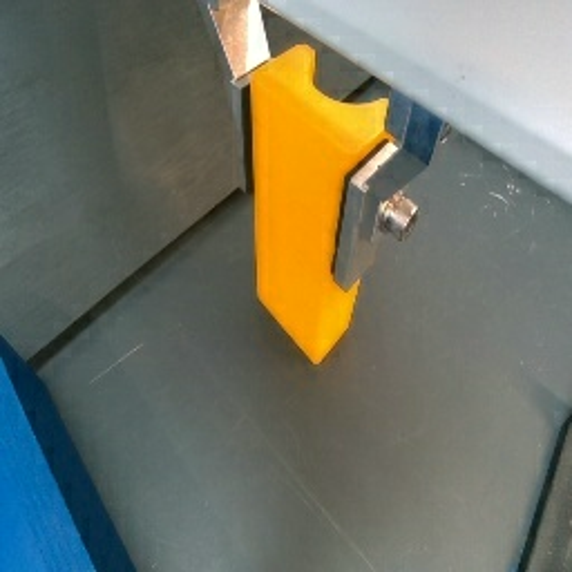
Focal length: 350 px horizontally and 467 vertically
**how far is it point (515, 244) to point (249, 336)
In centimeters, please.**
17.9 centimeters

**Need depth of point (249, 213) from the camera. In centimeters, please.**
23.8 centimeters

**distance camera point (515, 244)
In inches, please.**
8.9 inches

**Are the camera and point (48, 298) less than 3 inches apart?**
no

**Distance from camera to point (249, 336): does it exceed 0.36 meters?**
no

